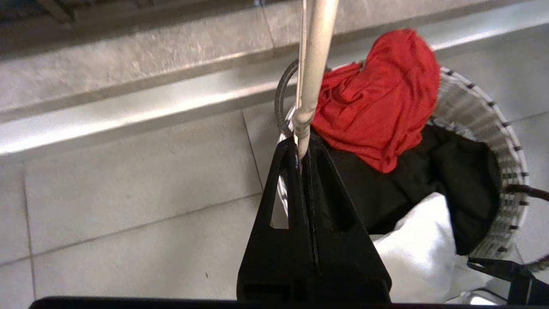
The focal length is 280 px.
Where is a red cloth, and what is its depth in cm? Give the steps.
Pixel: (376, 99)
Edges: (333, 147), (430, 50)
Size in the image = √((430 − 333)² + (147 − 50)²) = 137 px
True size ≈ 20.1 cm
Depth = focal length × true size ÷ size in the image = 280 × 20.1 ÷ 137 = 41.1 cm
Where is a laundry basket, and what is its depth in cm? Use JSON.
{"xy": [468, 108], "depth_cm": 46.6}
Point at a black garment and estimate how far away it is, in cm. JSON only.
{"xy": [448, 166], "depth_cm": 42.4}
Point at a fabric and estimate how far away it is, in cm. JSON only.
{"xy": [416, 248], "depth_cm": 36.9}
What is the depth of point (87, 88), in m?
0.49
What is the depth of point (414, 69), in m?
0.39
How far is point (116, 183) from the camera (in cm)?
73.7
